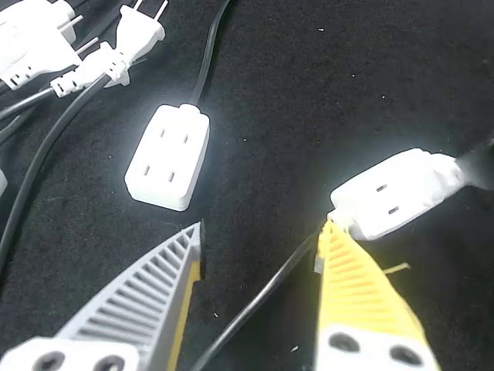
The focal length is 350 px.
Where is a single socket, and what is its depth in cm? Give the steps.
Pixel: (394, 194)
Edge pixels: (378, 163), (410, 221)
Size in pixels = sqrt((410 - 378)**2 + (221 - 163)**2) = 66 px
Actual size ~ 3.0 cm
Distance from the camera = focal length * actual size / size in pixels = 350 * 3.0 / 66 = 15.9 cm
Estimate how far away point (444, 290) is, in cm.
17.0
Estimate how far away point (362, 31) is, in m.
0.237
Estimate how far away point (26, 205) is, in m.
0.170
